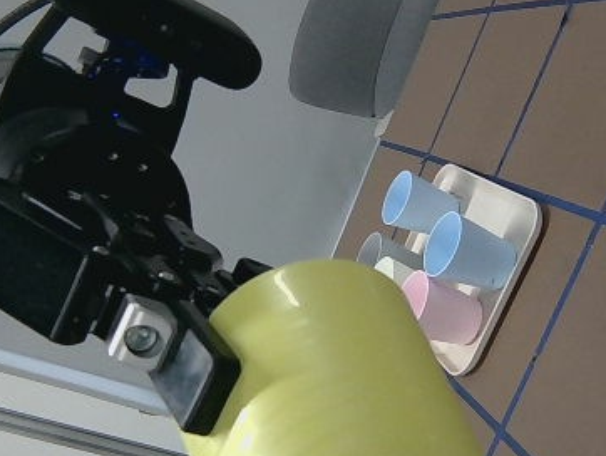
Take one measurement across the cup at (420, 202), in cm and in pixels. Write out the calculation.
Real size: about 6.8 cm
Edges: (407, 229), (431, 183)
Size in pixels = sqrt((431 - 407)^2 + (229 - 183)^2) = 52 px
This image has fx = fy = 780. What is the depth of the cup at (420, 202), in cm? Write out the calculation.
Depth = focal length * real size / size in pixels = 780 * 6.8 / 52 = 102.0 cm
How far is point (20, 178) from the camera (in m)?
0.267
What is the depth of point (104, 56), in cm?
30.5
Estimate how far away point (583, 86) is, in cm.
86.5
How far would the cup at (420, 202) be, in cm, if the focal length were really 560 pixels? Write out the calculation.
Depth = focal length * real size / size in pixels = 560 * 6.8 / 52 = 73.2 cm
